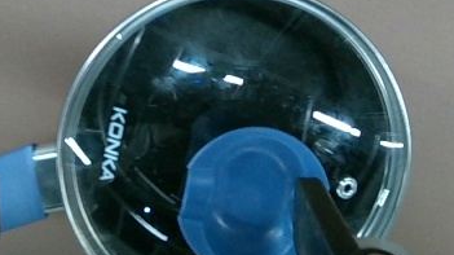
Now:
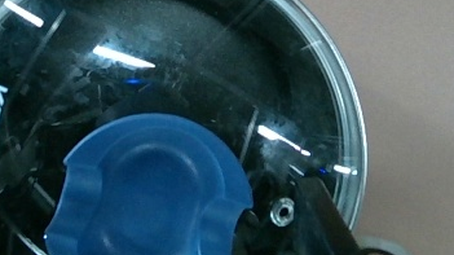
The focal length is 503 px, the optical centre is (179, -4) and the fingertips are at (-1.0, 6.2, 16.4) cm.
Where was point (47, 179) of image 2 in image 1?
[164, 176]
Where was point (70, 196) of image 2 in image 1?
[193, 190]
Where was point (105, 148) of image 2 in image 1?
[216, 154]
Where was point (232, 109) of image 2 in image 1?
[294, 102]
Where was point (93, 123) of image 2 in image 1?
[191, 128]
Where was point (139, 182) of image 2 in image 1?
[241, 176]
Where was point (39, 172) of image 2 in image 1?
[155, 171]
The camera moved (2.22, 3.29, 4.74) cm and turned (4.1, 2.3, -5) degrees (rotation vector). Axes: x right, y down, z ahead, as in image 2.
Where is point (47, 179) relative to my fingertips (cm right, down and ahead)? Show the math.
Same point in image 1: (164, 176)
Lens distortion: small
With the camera's turn undone = (164, 176) rotated by (-4.1, -2.3, 5) degrees = (125, 215)
Parallax in x = 125 − 47 = 78 px
Pixels from centre = 125 − 179 = -54 px
Depth = (focal length × move right − pixels from centre × move ahead) ÷ parallax = (503 × 2.22 − (-54) × 4.74) ÷ 78 = (1116.66 − (-255.96)) ÷ 78 = 1372.62 ÷ 78 = 17.6 cm
Right of the camera = (x − centre x) × depth ÷ focal length = (47 − 179) × 17.6 ÷ 503 = -4.6 cm
Down from the camera = (y − centre y) × depth ÷ focal length = (179 − (-4)) × 17.6 ÷ 503 = 6.4 cm
From the fingertips = (right, down, depth) − fingertips = (-4.6, 6.4, 17.6) − (-1.0, 6.2, 16.4) = (-3.6, 0.2, 1.2) cm
Between the fingers? maybe
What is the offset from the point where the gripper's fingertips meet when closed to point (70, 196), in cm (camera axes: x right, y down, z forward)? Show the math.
Same point in image 1: (193, 190)
Lens distortion: small
With the camera's turn undone = (193, 190) rotated by (-4.1, -2.3, 5) degrees = (154, 232)
Parallax in x = 154 − 70 = 84 px
Pixels from centre = 154 − 179 = -25 px
Depth = (focal length × move right − pixels from centre × move ahead) ÷ parallax = (503 × 2.22 − (-25) × 4.74) ÷ 84 = (1116.66 − (-118.5)) ÷ 84 = 1235.16 ÷ 84 = 14.7 cm
Right of the camera = (x − centre x) × depth ÷ focal length = (70 − 179) × 14.7 ÷ 503 = -3.2 cm
Down from the camera = (y − centre y) × depth ÷ focal length = (196 − (-4)) × 14.7 ÷ 503 = 5.8 cm
From the fingertips = (right, down, depth) − fingertips = (-3.2, 5.8, 14.7) − (-1.0, 6.2, 16.4) = (-2.2, -0.4, -1.7) cm
Between the fingers? maybe
